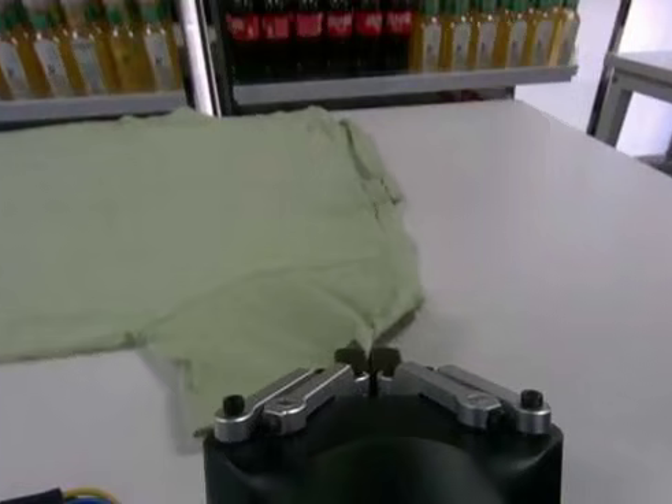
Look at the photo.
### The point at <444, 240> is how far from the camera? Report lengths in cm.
about 36.2 cm

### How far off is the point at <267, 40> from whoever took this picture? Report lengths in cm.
about 101.8 cm

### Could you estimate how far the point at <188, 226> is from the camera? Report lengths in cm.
about 38.9 cm

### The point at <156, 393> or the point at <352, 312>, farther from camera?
the point at <352, 312>

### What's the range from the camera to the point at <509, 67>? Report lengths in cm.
about 112.7 cm

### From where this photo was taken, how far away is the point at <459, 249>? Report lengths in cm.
about 34.9 cm

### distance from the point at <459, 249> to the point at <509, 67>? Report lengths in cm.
about 96.8 cm

